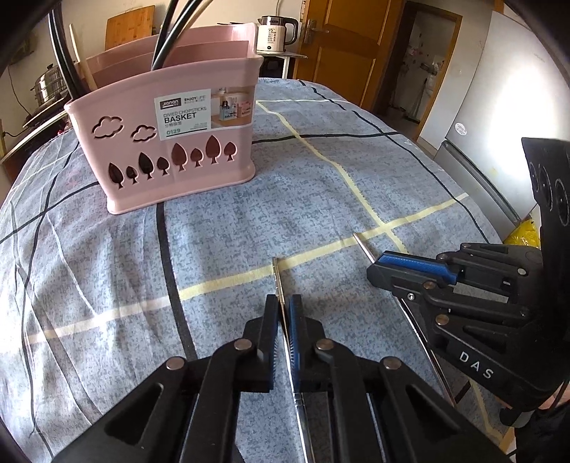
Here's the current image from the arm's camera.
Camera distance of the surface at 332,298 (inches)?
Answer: I'd estimate 5.2 in.
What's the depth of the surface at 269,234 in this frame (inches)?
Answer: Its depth is about 6.1 in.
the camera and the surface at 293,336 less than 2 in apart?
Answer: No.
